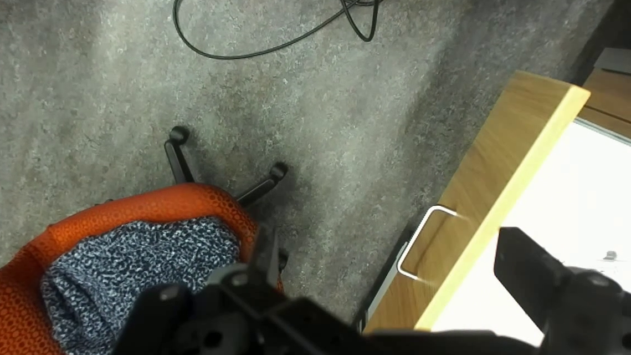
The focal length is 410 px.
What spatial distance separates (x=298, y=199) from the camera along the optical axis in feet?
4.544

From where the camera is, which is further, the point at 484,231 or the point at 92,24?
the point at 92,24

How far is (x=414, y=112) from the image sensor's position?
1226 mm

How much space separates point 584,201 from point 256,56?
0.998 m

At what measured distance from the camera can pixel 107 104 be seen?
4.513 ft

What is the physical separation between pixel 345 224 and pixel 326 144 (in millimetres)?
287

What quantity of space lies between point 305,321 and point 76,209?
1.729 metres

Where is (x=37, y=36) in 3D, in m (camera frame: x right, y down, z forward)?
(-0.916, -0.463, 1.329)

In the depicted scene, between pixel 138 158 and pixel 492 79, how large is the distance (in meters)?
1.175

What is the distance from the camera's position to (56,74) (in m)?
1.365

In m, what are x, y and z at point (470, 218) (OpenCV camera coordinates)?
(0.171, 0.045, 0.453)

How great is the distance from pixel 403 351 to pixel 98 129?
5.088 feet

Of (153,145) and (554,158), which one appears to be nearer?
(554,158)

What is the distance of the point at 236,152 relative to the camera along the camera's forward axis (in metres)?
1.361

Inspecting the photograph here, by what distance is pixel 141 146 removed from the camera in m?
1.409

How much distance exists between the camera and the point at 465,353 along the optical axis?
0.089 meters

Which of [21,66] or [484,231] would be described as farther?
[21,66]

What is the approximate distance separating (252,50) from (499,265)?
1.189m

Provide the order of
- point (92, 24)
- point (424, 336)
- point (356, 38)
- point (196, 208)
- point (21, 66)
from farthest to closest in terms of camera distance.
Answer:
point (21, 66) > point (92, 24) > point (356, 38) > point (196, 208) > point (424, 336)

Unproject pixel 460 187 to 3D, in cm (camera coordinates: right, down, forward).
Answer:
(18.1, 1.3, 51.4)

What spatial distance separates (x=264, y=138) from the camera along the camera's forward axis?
4.365 ft

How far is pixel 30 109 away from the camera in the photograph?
142.7 cm

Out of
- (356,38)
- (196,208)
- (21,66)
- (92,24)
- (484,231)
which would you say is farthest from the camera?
(21,66)
